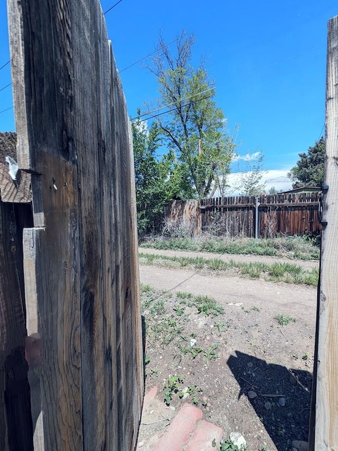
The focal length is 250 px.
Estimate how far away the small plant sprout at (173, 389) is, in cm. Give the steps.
Endpoints: (178, 376), (167, 405)
True size ≈ 27.8 cm
Size in the image = √((178 − 167)² + (405 − 376)²) = 31 px
Depth = focal length × true size / size in the image = 250 × 27.8 / 31 = 224.2 cm
